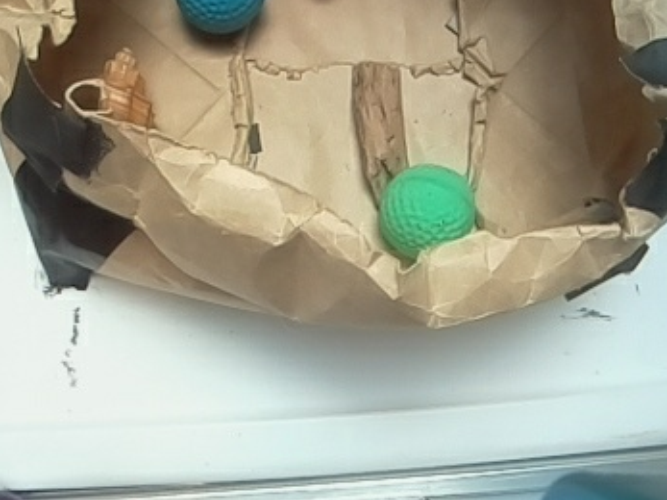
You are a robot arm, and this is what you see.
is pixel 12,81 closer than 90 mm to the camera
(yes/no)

no

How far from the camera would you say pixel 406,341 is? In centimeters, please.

approximately 30.0 cm

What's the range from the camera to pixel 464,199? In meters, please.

approximately 0.271 m

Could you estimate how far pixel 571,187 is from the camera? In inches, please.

approximately 11.5 in

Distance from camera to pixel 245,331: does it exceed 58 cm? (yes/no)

no

